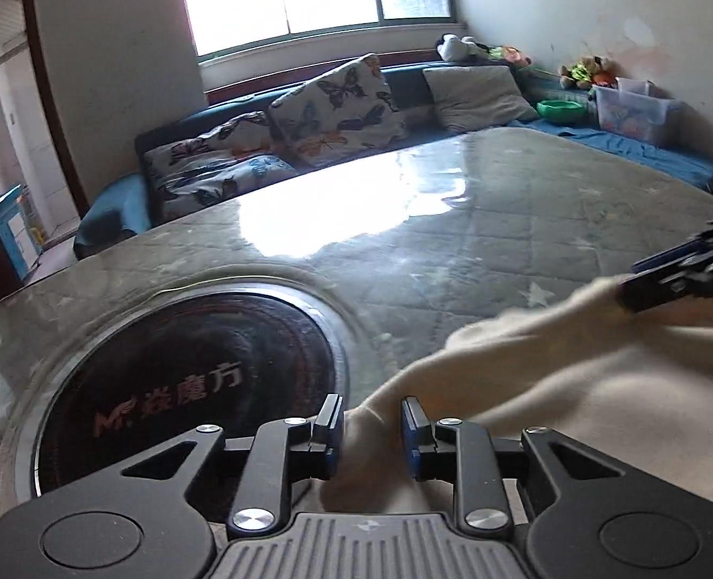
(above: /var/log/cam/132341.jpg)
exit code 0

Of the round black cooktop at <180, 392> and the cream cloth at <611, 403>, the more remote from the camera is the round black cooktop.
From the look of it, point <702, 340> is 16.1 cm from the camera.
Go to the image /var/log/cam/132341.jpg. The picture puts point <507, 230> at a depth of 31.9 cm.
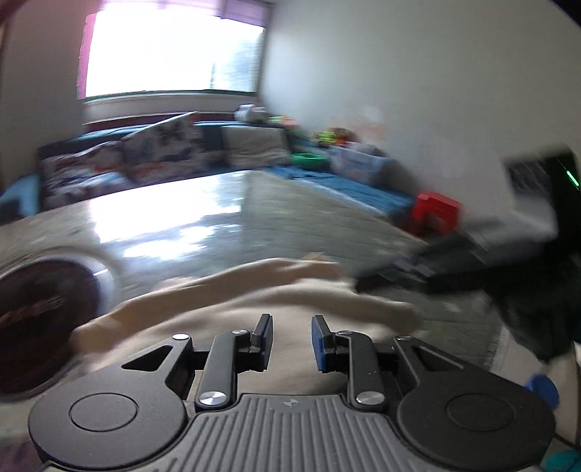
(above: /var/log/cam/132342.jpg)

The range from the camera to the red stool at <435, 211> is 157.0 cm.
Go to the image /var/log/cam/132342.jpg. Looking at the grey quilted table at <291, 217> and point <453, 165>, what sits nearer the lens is the grey quilted table at <291, 217>.
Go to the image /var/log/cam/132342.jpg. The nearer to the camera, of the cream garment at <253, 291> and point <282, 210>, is the cream garment at <253, 291>.
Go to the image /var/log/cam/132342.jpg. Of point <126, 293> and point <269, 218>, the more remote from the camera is point <269, 218>.
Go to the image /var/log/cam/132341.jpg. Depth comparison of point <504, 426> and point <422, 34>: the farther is point <422, 34>.
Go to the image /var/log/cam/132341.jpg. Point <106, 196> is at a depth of 133.2 cm.
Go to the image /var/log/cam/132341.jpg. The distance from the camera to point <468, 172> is 45.1 cm.
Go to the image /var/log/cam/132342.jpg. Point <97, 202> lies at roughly 44.3 cm from the camera.
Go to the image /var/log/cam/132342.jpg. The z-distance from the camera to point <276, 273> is 27.4 cm.
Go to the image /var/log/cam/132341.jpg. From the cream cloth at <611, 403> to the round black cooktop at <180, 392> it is 23.5 cm.
